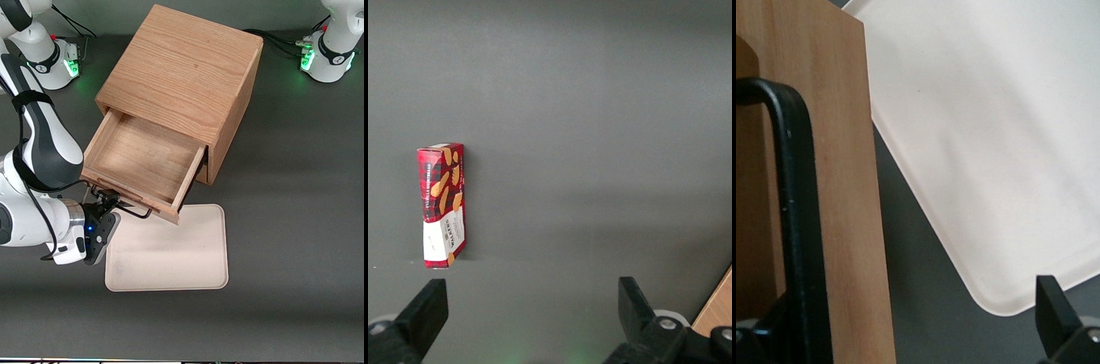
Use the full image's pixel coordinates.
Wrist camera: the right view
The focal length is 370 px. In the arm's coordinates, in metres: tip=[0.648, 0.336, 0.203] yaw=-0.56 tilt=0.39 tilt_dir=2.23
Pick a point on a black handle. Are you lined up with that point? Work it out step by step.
Black handle: pixel (795, 212)
Where the gripper would land: (1019, 210)
Error right in the picture ≈ -0.023 m
Error up in the picture ≈ 0.035 m
Picture right, in the arm's axes = (cos(yaw), sin(yaw)) = (cos(-0.56), sin(-0.56)) = (0.847, -0.531)
Picture up, in the arm's axes = (-sin(yaw), cos(yaw)) = (0.531, 0.847)
Move = error right · picture right + error up · picture up = -0.023 · (0.847, -0.531) + 0.035 · (0.531, 0.847) = (-0.001, 0.042) m
Target = tip + move = (0.648, 0.336) + (-0.001, 0.042) = (0.647, 0.378) m
Distance to move = √((-0.001)² + 0.042²) = 0.042 m
Lined up (within 0.02 m)? 0.042 ≥ 0.02, so no
